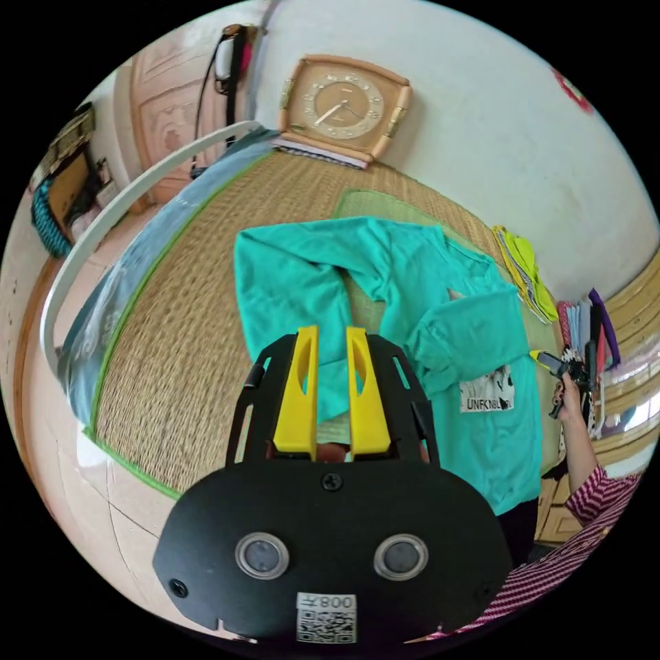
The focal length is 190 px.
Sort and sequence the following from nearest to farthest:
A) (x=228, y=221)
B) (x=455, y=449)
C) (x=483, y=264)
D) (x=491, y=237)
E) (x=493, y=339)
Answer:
(x=455, y=449)
(x=228, y=221)
(x=493, y=339)
(x=483, y=264)
(x=491, y=237)

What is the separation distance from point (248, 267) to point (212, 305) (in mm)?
78

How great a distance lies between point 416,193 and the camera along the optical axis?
51.5 centimetres

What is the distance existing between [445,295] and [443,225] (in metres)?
0.32

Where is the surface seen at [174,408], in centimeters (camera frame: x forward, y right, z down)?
(18.1, -19.7, 9.0)

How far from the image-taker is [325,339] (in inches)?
9.95

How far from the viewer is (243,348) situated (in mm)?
234

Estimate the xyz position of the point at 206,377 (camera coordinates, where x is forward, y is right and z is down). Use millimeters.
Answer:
(208, -158, 51)

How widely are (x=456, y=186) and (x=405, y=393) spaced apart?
2.937ft

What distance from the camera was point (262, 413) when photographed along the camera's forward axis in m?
0.07

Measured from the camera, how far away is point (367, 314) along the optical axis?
0.30 metres

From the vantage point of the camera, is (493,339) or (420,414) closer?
(420,414)

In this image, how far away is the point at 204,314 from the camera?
0.23m

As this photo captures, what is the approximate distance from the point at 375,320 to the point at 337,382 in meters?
0.12

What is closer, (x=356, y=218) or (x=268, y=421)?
(x=268, y=421)

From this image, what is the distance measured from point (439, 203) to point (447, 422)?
707 millimetres

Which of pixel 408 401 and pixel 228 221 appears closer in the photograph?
pixel 408 401

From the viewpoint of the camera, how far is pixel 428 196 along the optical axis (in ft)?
1.75

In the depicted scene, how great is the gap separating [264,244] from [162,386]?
257 mm

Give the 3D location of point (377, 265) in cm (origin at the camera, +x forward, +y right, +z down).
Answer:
(31.6, 7.8, -12.1)

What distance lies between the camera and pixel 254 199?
0.33m

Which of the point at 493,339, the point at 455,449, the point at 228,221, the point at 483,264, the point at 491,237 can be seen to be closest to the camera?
the point at 455,449

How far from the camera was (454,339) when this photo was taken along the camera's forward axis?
1.033 feet
